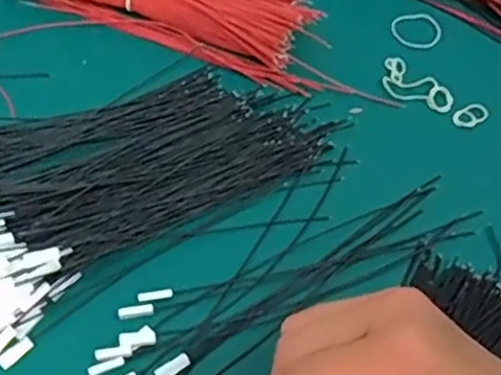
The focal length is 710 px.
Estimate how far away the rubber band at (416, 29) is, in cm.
53.5
